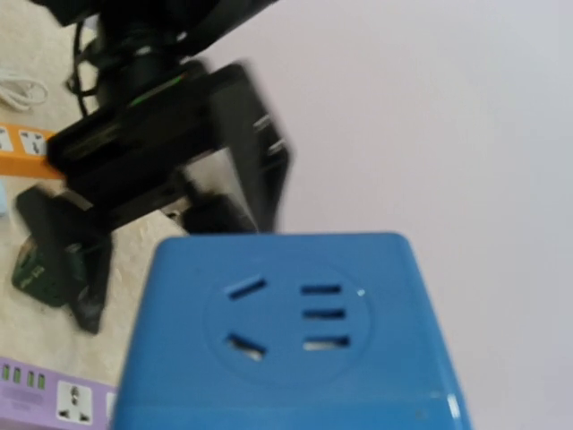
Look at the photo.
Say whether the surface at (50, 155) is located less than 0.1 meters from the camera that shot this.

Nope.

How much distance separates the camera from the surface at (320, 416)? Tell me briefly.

Roughly 0.066 meters.

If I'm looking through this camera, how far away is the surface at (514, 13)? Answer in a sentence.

The depth is 0.643 meters.

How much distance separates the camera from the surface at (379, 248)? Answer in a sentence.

The surface at (379, 248) sits about 0.096 meters away.

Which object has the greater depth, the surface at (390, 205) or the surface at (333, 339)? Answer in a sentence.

It would be the surface at (390, 205).

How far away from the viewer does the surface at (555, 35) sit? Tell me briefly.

Maybe 0.613 meters.

